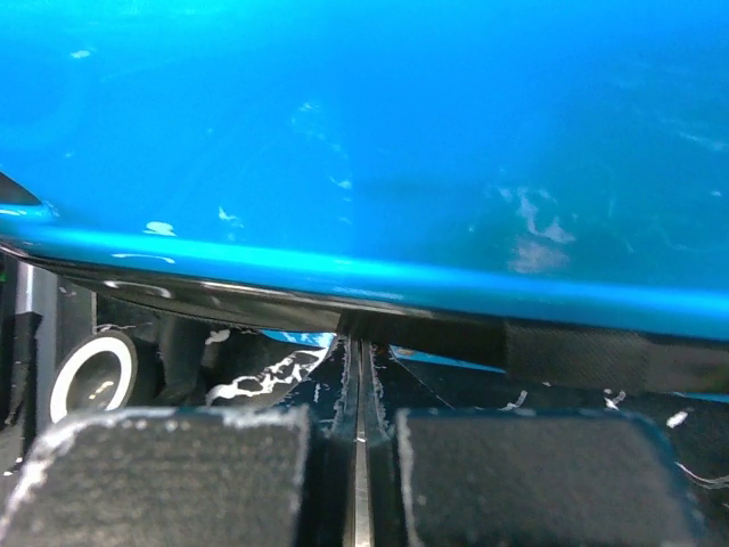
From where the picture was taken, the point at (268, 454) is about 35 mm away.
Relative to the camera, the point at (662, 460) sits at a depth of 32 mm.
The point at (16, 279) lies at a distance from the point at (1, 332) of about 39 mm.
The distance from the point at (450, 462) to the point at (117, 323) is 289 mm.
The actual distance between the point at (662, 460) and the point at (268, 454) is close to 29 mm.
The distance between the lens and the point at (117, 323) is 273 mm.
